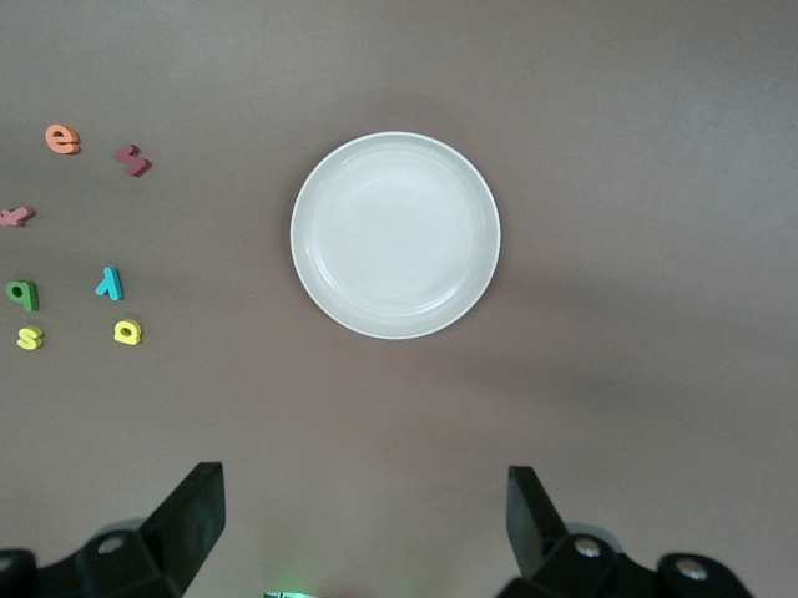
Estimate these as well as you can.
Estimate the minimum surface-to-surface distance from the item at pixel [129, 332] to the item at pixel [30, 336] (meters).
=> 0.08
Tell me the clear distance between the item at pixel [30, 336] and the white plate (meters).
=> 0.30
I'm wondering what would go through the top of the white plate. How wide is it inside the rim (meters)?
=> 0.19
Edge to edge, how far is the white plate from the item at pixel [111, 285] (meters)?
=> 0.19
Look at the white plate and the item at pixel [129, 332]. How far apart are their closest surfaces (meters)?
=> 0.19
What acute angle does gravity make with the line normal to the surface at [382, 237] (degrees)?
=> 1
